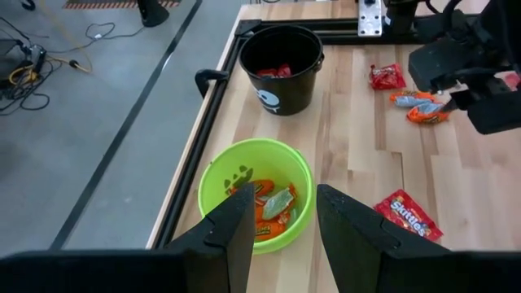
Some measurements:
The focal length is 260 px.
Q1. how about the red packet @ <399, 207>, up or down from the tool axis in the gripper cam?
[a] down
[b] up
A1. [a] down

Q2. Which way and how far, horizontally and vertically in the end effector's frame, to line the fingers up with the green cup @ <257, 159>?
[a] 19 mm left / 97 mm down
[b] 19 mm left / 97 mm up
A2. [a] 19 mm left / 97 mm down

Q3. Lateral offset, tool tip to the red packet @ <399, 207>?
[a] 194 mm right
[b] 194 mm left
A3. [a] 194 mm right

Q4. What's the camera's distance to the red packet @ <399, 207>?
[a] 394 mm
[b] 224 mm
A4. [a] 394 mm

